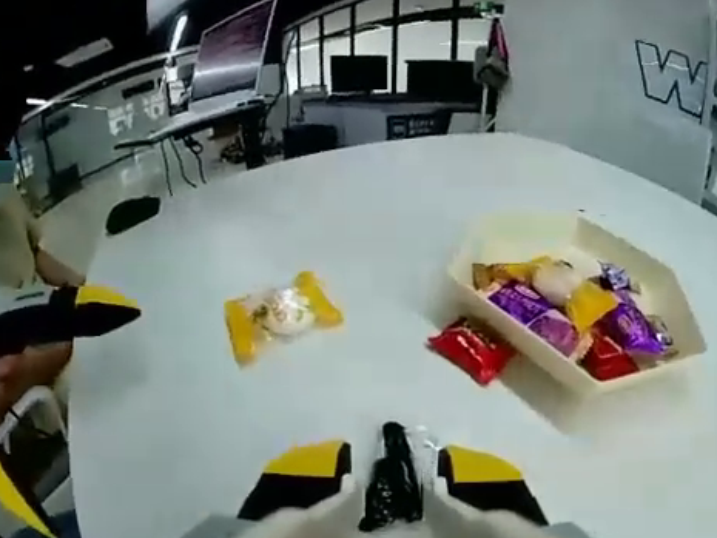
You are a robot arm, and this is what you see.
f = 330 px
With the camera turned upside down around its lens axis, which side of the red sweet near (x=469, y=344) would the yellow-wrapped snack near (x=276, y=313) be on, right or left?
Right
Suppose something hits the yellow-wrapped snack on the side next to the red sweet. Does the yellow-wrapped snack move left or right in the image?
Left
